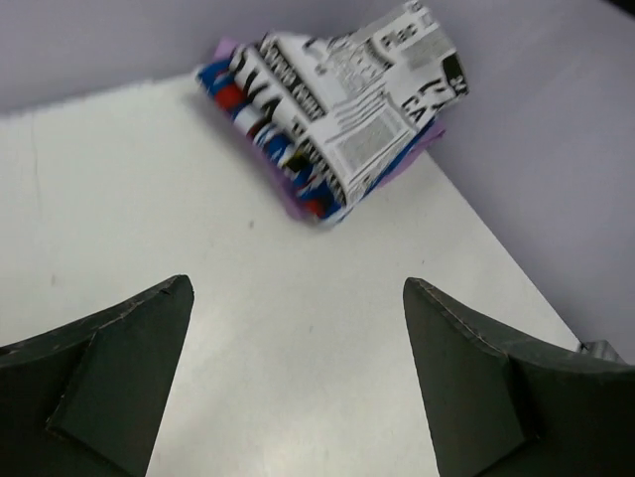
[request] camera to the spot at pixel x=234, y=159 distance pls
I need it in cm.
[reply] 49.2 centimetres
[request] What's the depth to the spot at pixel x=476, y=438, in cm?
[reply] 8.4 centimetres
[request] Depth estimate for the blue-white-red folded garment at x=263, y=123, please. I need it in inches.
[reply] 18.1 inches
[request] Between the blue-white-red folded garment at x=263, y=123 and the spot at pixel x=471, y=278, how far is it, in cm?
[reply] 39.9 centimetres
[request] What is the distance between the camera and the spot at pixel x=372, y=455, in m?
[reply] 0.417 metres
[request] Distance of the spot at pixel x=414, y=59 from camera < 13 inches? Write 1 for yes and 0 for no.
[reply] 0
